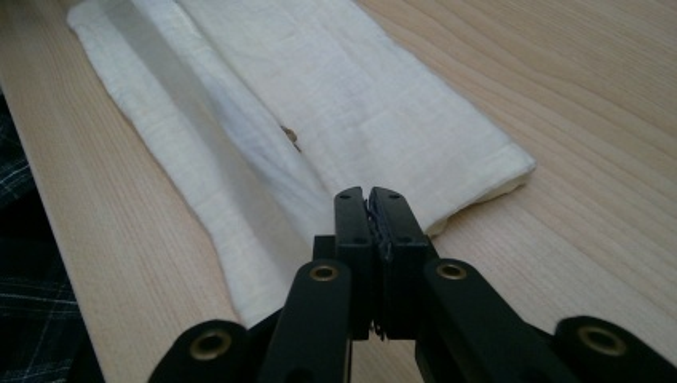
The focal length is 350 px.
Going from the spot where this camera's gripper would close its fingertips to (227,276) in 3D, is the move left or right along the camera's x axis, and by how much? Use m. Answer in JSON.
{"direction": "left", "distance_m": 0.055}

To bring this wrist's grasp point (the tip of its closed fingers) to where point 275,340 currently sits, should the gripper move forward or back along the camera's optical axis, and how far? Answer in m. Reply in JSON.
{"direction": "back", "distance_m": 0.060}

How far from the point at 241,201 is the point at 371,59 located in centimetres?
10.8

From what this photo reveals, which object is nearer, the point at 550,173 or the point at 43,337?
the point at 550,173

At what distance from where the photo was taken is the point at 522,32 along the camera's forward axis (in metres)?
0.196

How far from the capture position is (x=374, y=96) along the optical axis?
0.184m

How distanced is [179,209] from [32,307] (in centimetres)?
14.4

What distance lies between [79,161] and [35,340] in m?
0.121

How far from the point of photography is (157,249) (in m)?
0.155

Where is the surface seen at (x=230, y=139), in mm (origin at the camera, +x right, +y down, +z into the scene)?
(-55, -27, 179)

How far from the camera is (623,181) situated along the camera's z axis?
0.148 metres

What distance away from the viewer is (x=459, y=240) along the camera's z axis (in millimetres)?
143

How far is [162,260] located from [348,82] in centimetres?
12.9

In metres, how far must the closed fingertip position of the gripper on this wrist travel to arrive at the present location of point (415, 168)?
0.058

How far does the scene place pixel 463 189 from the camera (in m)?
0.153

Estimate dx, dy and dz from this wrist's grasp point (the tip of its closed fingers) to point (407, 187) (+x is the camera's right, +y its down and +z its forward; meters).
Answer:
(0.023, -0.008, 0.044)

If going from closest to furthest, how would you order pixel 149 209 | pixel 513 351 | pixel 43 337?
pixel 513 351, pixel 149 209, pixel 43 337

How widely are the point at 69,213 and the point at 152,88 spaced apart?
0.271ft

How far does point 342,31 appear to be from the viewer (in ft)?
0.694

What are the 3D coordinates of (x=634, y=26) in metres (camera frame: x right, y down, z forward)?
(0.163, -0.091, 0.189)

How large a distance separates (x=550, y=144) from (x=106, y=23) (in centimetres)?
29.1

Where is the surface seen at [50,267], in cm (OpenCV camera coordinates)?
(-19.0, 5.0, 22.8)

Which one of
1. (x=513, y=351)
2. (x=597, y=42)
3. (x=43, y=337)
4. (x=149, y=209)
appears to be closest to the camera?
(x=513, y=351)

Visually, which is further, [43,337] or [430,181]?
[43,337]

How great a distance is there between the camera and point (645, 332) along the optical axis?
0.120m

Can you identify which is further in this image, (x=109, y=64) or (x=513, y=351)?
(x=109, y=64)

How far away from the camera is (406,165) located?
0.532ft
